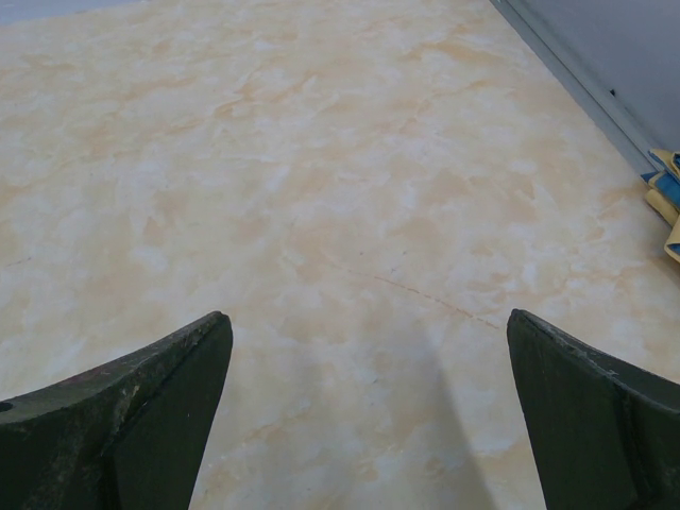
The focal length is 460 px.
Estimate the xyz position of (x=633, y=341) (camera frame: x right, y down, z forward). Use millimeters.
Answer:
(144, 43, 211)

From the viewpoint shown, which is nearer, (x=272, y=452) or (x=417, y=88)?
(x=272, y=452)

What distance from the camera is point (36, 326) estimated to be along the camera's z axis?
248 millimetres

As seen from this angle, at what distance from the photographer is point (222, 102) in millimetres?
338

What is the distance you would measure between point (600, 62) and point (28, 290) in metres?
0.438

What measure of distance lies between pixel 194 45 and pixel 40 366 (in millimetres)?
268

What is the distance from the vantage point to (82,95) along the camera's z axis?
35.6cm

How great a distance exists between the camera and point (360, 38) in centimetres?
37.1

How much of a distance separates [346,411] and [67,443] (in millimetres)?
148

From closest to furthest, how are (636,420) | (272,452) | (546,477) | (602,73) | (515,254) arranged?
(636,420) < (546,477) < (272,452) < (515,254) < (602,73)

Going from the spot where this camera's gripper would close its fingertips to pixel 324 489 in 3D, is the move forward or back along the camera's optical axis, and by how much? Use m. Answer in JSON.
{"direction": "forward", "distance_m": 0.043}

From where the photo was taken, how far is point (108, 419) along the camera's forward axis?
0.276 feet

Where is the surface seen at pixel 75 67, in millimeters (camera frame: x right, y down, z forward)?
(-204, -146, 377)

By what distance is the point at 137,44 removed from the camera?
0.388 metres

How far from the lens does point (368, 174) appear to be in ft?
0.944

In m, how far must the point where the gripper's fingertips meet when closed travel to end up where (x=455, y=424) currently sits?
0.085

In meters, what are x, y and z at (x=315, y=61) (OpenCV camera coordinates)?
(-0.018, -0.150, 0.358)

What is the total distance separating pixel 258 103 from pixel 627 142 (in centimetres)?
25.6

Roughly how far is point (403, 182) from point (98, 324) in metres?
0.185

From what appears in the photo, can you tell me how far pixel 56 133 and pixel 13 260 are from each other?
10.6 centimetres

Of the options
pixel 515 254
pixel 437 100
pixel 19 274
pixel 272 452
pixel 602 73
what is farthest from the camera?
pixel 602 73

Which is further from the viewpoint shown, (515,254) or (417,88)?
(417,88)

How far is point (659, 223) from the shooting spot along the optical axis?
249 millimetres

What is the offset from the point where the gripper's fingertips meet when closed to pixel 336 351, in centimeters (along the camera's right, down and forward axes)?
(-1.1, 2.5, 7.6)

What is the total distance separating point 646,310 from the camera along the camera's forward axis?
21.9cm

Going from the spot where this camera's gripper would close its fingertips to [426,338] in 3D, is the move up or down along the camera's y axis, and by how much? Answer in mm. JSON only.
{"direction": "down", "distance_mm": 20}

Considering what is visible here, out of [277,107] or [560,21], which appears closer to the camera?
[277,107]
